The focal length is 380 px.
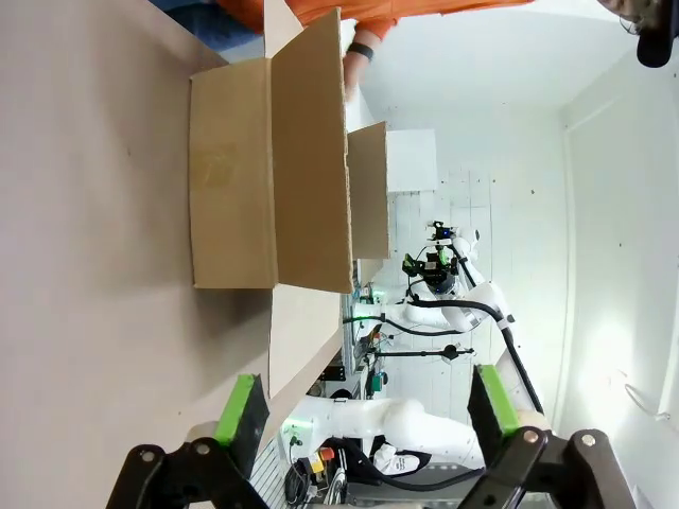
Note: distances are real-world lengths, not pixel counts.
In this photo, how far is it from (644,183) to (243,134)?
2.248m

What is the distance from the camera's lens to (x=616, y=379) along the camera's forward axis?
1998 mm

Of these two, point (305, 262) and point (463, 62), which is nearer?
point (305, 262)

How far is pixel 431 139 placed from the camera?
2.101 m

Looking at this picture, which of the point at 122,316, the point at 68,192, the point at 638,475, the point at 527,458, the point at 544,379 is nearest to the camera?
the point at 527,458

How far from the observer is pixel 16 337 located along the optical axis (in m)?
0.186

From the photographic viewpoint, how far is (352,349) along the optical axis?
2032 millimetres

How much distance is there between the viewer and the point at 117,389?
27.9 centimetres

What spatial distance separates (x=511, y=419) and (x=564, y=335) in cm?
333.9

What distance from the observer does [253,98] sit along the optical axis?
38.0 centimetres

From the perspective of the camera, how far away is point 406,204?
3124 millimetres

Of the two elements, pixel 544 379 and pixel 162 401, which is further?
pixel 544 379

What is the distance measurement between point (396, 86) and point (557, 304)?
84.47 inches

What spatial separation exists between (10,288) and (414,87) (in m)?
2.732

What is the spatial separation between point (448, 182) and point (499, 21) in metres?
1.535

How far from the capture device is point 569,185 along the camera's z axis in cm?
270.0

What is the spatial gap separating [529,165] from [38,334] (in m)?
3.219

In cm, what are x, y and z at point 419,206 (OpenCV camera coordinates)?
(65.6, -44.3, 309.8)

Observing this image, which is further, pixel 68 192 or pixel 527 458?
pixel 68 192

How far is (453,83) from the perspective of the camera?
2.405 meters

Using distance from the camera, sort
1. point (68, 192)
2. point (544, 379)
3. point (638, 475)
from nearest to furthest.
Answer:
1. point (68, 192)
2. point (638, 475)
3. point (544, 379)

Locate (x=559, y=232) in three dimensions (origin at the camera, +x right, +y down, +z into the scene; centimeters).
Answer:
(178.0, -22.2, 276.9)

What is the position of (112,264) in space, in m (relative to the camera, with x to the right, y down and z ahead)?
(-0.192, 0.004, 0.288)
